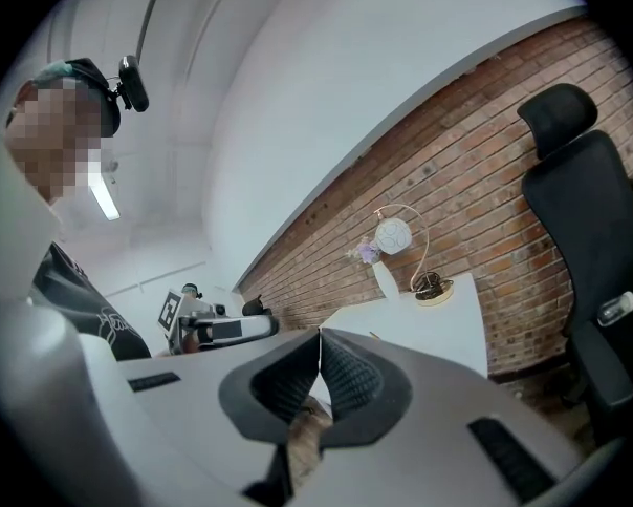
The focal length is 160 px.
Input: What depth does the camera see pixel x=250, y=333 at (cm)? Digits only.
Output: 16.8
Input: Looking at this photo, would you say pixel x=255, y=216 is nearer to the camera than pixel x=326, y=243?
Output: no
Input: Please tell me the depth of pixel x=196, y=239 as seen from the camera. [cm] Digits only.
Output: 274.2
